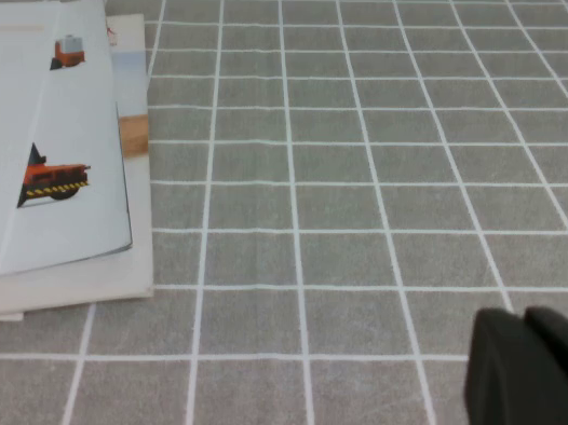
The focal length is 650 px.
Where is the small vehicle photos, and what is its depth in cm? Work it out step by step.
Pixel: (56, 178)
Endpoints: (25, 176), (78, 189)
Size in the image = √((78 − 25)² + (189 − 176)²) = 55 px
Physical size ≈ 3.2 cm
Depth = focal length × physical size / size in the image = 650 × 3.2 / 55 = 37.8 cm
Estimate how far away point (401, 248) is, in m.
0.35
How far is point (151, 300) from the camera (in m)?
0.31
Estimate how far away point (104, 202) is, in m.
0.36
